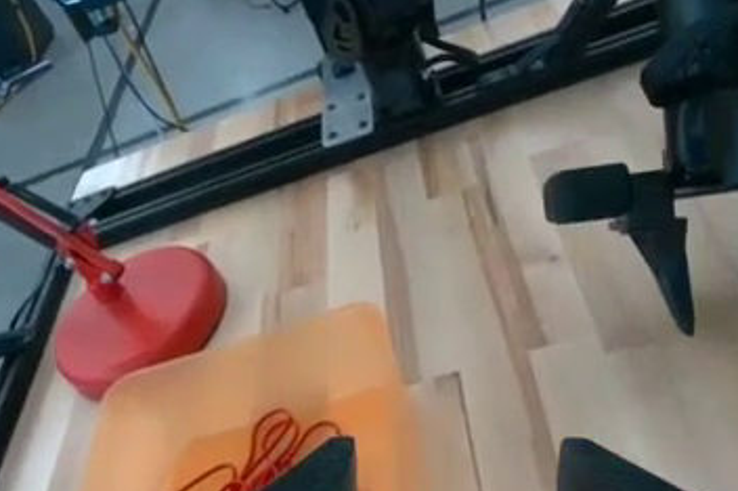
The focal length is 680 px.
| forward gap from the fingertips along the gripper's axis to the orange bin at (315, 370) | 0.30 metres |
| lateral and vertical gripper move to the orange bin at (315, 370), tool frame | left 0.06 metres / down 0.10 metres |
